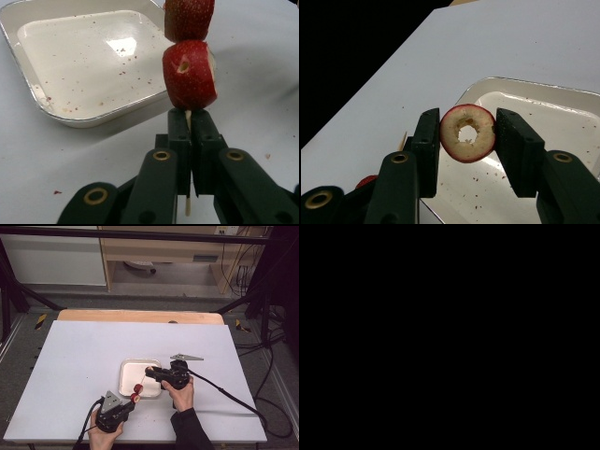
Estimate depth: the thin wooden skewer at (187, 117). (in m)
0.092 m

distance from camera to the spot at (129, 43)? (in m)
0.203 m

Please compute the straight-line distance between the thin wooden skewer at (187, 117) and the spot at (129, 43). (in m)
0.137 m

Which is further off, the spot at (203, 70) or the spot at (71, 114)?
the spot at (71, 114)

